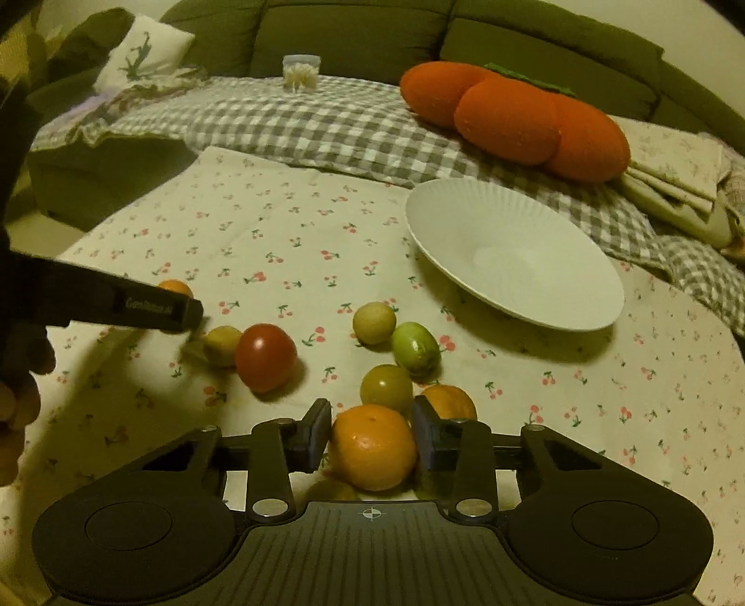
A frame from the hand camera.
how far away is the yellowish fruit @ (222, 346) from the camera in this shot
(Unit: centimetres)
18.8cm
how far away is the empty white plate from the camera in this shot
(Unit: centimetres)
31.0cm
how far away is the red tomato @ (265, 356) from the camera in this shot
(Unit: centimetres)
17.8cm
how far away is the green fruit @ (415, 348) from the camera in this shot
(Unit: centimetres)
20.1cm
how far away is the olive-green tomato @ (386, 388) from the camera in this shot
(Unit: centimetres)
16.4cm
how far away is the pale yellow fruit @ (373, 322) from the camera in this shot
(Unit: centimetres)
21.1cm
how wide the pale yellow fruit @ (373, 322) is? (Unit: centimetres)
2.7cm
